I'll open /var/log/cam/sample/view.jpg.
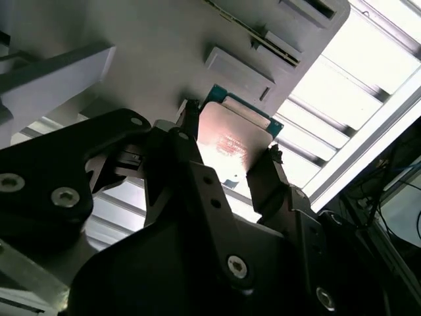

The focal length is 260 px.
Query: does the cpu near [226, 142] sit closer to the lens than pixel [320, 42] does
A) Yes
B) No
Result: A
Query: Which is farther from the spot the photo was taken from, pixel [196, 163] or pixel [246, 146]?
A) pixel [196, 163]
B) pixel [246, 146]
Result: B
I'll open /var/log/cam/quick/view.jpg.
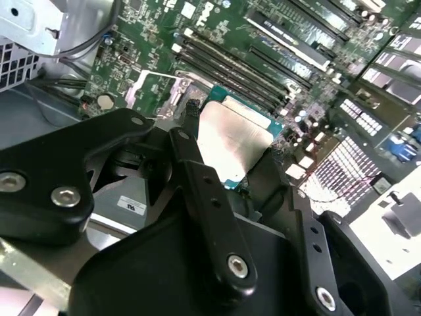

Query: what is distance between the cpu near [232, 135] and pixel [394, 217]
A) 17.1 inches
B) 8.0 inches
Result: A
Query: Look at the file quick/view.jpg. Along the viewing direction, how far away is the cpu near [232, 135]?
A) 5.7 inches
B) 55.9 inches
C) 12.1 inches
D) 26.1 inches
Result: A
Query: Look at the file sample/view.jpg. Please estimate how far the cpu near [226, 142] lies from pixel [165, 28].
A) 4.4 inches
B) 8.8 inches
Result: A
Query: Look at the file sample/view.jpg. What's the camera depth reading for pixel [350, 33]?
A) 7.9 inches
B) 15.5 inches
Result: A
